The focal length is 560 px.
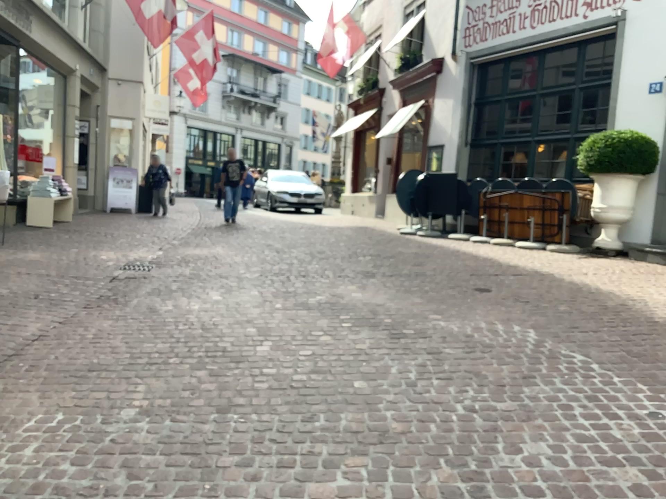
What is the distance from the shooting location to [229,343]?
391 cm

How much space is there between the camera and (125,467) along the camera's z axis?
2.36 metres

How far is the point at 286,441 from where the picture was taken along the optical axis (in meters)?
2.56

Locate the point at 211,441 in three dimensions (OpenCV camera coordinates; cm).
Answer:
(-54, 88, 257)

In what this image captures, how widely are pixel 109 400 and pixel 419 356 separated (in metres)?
1.89

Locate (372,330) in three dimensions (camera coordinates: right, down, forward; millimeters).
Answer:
(335, 607, 4223)

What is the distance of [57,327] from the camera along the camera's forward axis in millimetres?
4250

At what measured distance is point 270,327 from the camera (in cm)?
426

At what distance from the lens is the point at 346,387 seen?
3.17 meters

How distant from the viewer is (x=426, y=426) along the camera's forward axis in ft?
8.93

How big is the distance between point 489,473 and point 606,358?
1735 millimetres

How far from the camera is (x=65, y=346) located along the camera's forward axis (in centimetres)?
387

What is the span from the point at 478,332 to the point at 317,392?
1602 mm

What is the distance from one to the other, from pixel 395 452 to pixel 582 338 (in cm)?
222

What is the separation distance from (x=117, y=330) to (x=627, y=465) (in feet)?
11.1

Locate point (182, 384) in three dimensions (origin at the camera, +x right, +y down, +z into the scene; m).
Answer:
(-0.84, 0.78, 3.21)

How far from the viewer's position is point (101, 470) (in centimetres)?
234
